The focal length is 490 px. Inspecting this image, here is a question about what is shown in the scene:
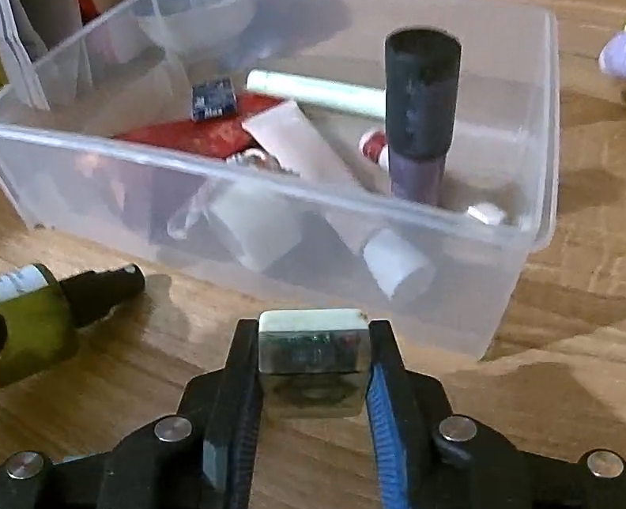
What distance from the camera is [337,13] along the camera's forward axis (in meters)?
0.25

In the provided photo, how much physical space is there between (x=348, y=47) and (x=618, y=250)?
183mm

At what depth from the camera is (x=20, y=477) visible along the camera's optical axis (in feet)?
0.21

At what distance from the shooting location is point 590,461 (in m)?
0.07

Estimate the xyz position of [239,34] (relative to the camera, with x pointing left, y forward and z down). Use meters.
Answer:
(0.047, 0.284, -0.138)

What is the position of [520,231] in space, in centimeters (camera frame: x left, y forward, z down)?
(-5.3, 11.6, -0.5)

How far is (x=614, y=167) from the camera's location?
229mm

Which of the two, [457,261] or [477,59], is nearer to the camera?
[457,261]

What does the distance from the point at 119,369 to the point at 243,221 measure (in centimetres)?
8.6

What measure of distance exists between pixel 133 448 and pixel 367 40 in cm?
24.4

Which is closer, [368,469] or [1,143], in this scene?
[368,469]

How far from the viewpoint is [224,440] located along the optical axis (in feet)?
0.26

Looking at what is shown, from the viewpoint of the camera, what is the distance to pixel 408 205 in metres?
0.13

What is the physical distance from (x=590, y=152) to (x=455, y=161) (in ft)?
0.27

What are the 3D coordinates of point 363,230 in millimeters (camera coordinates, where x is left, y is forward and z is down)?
(-14, 138, -7)

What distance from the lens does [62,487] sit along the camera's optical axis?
2.73 inches

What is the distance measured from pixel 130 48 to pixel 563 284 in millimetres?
285

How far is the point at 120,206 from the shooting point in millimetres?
192

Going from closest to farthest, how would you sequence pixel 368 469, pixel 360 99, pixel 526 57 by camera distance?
pixel 368 469, pixel 526 57, pixel 360 99

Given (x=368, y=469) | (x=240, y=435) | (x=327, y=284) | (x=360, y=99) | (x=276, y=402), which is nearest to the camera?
(x=240, y=435)

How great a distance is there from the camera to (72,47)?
0.24 metres
